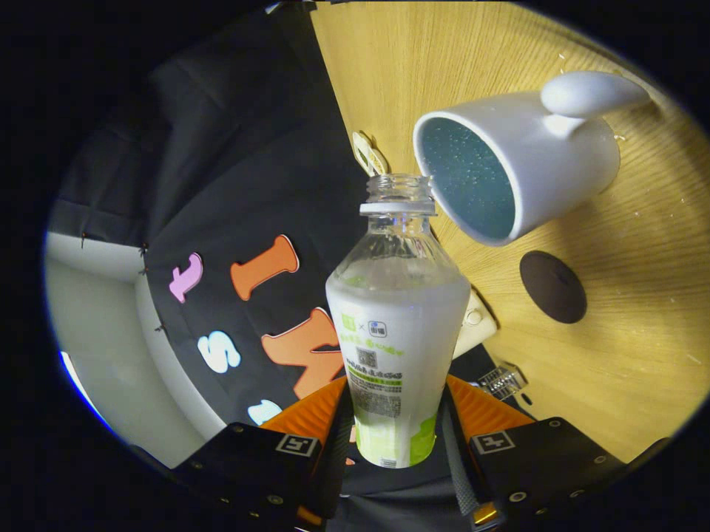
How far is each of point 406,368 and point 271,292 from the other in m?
0.75

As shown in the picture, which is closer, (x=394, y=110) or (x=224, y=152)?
(x=394, y=110)

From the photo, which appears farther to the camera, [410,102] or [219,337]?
[219,337]

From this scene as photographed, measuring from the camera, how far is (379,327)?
0.08 metres

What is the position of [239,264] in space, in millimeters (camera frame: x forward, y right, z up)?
(829, -429, 12)

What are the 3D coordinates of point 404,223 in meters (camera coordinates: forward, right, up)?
(0.090, 0.019, 0.019)

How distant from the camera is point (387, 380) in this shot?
8.9 cm

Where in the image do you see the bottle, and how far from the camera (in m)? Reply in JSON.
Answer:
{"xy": [397, 324], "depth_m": 0.079}

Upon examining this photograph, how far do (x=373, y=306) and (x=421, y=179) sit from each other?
0.06 meters

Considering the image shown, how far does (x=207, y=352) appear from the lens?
0.84 m

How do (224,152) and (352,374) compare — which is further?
(224,152)

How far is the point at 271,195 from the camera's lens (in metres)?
0.84

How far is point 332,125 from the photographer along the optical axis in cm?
82.9

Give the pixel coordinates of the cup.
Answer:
[515,166]

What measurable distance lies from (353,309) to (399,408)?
63 mm

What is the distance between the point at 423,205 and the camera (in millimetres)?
87

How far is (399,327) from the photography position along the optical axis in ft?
0.26

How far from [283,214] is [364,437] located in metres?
0.81

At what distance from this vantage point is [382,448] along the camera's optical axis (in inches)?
4.17
